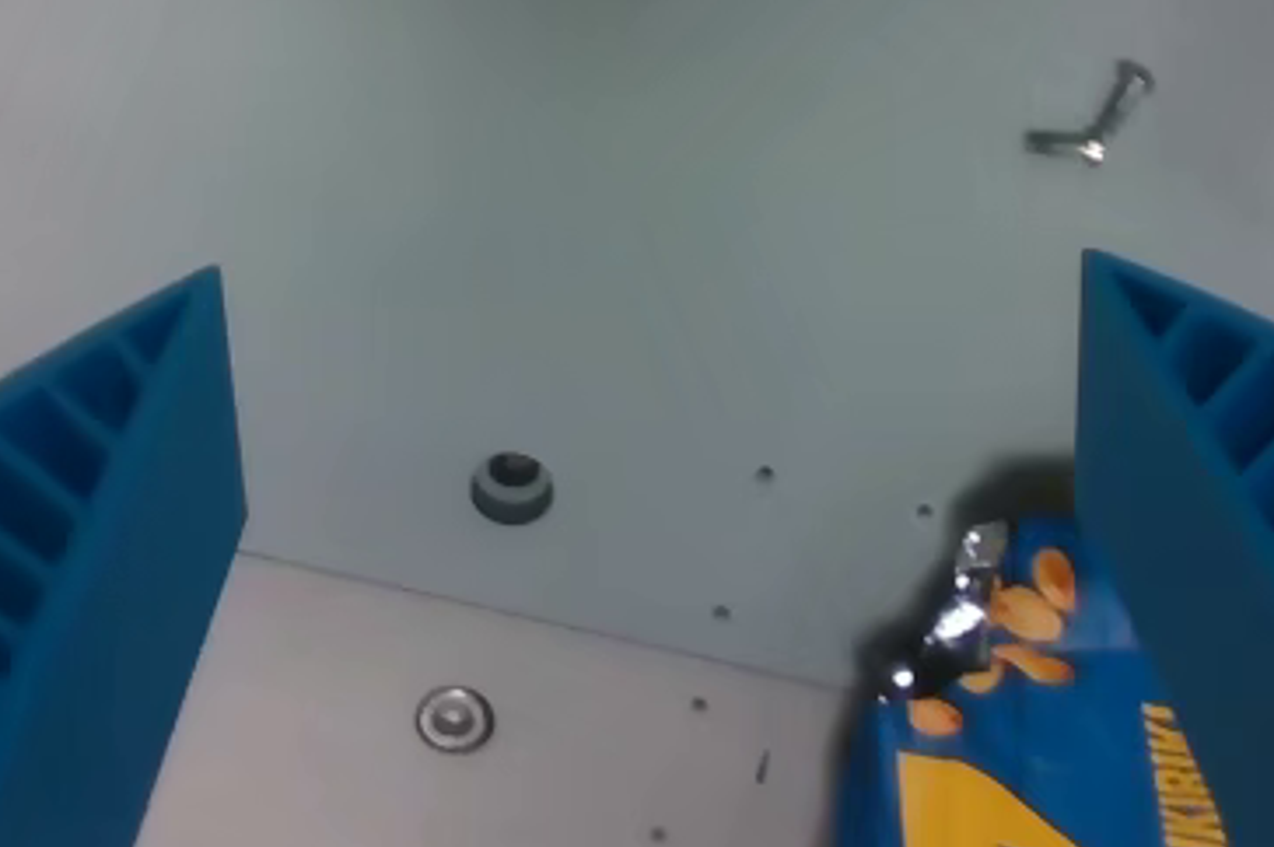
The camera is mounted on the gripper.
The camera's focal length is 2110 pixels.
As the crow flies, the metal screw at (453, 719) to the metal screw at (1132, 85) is 0.211 m.
